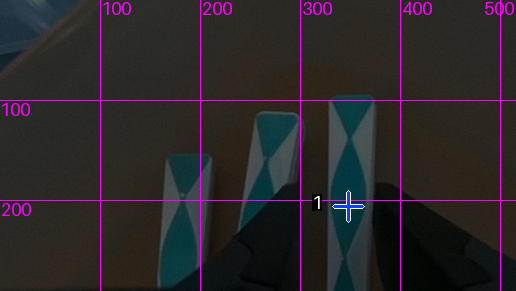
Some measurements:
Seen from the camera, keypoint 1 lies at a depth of 4 inches.
